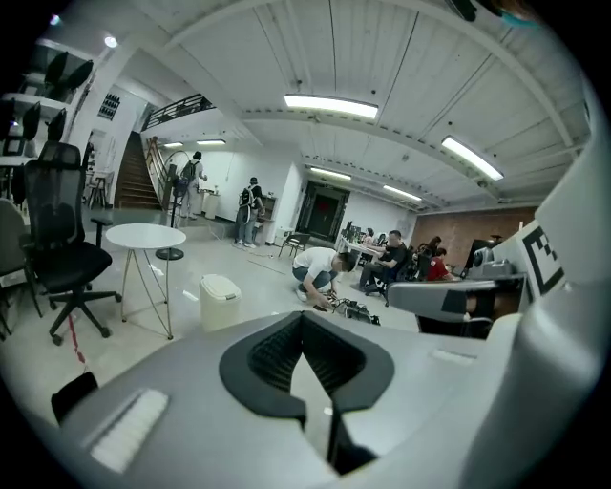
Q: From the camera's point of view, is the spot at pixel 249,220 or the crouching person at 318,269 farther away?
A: The spot at pixel 249,220.
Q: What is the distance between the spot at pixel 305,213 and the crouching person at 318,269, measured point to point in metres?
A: Roughly 4.02 metres.
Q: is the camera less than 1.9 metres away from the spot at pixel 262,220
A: No.
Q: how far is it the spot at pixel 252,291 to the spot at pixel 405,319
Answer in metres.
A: Roughly 2.29 metres.
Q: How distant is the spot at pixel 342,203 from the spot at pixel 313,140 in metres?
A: Roughly 2.56 metres.
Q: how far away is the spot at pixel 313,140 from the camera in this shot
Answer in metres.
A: Roughly 3.15 metres.
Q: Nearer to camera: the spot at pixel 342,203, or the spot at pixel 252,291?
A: The spot at pixel 252,291.
